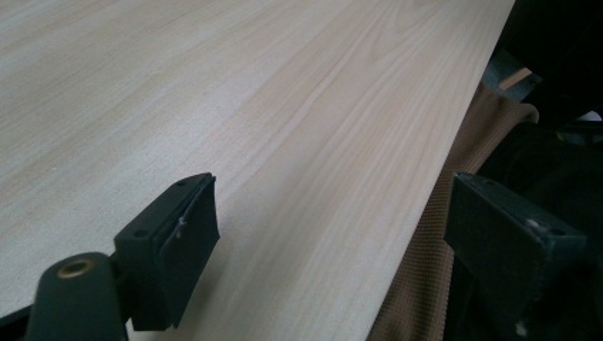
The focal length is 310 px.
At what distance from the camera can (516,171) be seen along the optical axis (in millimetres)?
243

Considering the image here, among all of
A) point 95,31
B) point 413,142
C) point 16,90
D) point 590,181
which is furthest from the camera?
point 590,181

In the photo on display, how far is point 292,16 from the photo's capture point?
7.37 inches

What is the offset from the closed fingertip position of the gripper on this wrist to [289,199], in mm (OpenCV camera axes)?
(-16, 7, 29)

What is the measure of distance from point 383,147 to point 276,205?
7.1 centimetres

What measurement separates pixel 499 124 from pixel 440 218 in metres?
0.125

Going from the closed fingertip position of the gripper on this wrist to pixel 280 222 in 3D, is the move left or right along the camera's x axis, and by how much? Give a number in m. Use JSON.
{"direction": "left", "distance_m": 0.019}

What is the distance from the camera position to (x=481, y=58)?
9.23 inches

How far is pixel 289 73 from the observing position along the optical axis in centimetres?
16.9

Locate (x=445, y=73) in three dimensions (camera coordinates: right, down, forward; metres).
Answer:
(0.101, -0.067, 0.213)

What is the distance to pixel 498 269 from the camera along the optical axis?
7.3cm

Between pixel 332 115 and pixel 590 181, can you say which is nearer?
pixel 332 115

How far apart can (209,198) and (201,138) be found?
5.4 centimetres

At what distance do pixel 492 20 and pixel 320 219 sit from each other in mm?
249

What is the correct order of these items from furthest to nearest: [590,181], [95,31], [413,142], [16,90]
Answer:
[590,181], [413,142], [95,31], [16,90]

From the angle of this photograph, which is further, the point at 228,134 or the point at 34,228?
the point at 228,134

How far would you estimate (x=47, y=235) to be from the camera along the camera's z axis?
0.107 m

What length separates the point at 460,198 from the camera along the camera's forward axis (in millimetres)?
89

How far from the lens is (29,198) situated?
109 millimetres

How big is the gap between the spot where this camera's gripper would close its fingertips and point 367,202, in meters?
0.048

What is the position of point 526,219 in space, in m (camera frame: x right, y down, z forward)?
(0.050, 0.011, 0.068)

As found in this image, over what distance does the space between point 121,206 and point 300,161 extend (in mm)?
78

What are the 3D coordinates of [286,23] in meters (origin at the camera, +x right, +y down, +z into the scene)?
(-0.008, -0.088, 0.183)

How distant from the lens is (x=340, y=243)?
0.141m

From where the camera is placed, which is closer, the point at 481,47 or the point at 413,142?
the point at 413,142

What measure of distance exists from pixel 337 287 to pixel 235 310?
44 millimetres

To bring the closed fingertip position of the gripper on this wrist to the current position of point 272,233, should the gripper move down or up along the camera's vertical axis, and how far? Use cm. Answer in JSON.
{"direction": "down", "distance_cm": 2.1}
